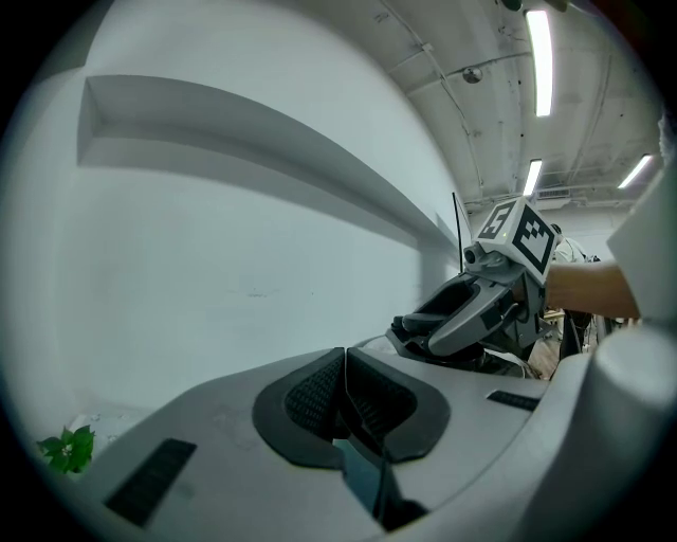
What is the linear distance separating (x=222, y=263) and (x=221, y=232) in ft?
0.247

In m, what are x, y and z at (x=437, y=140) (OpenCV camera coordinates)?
(1.335, -1.818, 1.660)

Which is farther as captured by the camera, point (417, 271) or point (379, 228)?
point (417, 271)

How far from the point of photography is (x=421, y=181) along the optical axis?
0.825 meters

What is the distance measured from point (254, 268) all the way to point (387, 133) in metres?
0.795

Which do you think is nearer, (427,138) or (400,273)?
(400,273)

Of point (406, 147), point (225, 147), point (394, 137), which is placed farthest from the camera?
point (406, 147)

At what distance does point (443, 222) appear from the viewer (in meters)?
1.114

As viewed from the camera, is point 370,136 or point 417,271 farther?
point 417,271

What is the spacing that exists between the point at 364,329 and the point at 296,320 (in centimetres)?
32.5

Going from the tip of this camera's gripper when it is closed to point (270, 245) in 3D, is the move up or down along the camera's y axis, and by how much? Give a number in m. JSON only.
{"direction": "up", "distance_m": 0.124}

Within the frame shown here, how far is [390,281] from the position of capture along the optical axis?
81.0 centimetres

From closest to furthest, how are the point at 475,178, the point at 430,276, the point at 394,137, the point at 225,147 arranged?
the point at 225,147, the point at 394,137, the point at 430,276, the point at 475,178

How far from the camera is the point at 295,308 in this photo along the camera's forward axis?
0.460 m

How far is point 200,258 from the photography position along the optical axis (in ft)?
0.980

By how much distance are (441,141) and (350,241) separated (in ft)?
7.932

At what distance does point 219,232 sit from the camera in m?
0.328

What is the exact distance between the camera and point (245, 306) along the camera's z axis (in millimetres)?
366

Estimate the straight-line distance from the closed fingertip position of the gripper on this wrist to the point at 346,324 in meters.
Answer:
0.505

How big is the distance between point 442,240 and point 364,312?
1.088 meters

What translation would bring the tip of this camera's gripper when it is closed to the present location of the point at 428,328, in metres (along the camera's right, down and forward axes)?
(0.083, 0.007, 0.039)

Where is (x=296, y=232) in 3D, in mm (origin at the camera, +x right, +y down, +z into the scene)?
(-136, -117, 472)

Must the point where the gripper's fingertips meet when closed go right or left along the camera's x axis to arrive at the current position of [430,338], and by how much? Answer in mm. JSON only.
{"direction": "right", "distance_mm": 76}

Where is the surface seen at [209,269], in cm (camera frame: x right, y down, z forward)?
(-30.7, -0.3, 31.3)

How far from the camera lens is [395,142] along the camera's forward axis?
0.637m

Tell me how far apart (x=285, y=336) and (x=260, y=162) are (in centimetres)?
51.5

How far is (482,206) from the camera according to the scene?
3.059 m
